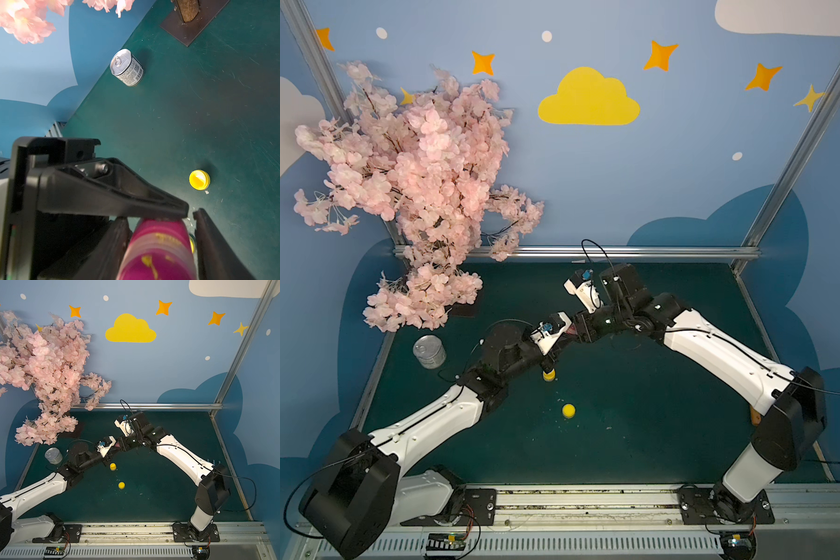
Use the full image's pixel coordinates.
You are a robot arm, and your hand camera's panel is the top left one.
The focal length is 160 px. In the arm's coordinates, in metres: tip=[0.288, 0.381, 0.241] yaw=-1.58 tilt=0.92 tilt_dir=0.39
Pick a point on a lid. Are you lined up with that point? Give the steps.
Lid: at (157, 264)
Spot straight below the gripper: (217, 204)
Gap right in the picture ≈ 0.009 m, after correcting for the viewing angle (in raw pixels, the point is left of the landing spot)
Gap up in the picture ≈ -0.014 m
Picture right, in the arm's axes = (cos(yaw), sin(yaw)) = (cos(-1.58), sin(-1.58)) = (-0.009, -1.000)
Picture up, in the arm's axes = (-sin(yaw), cos(yaw)) = (1.000, -0.009)
Move = gap right × picture right + gap up × picture up = 0.009 × (-0.009, -1.000) + (-0.014) × (1.000, -0.009) = (-0.014, -0.009) m
Goal = tip + move = (0.288, 0.381) + (-0.014, -0.009) = (0.274, 0.372) m
Length of the move = √((-0.014)² + (-0.009)²) = 0.017 m
Lined up (within 0.02 m)? 0.017 < 0.02, so yes
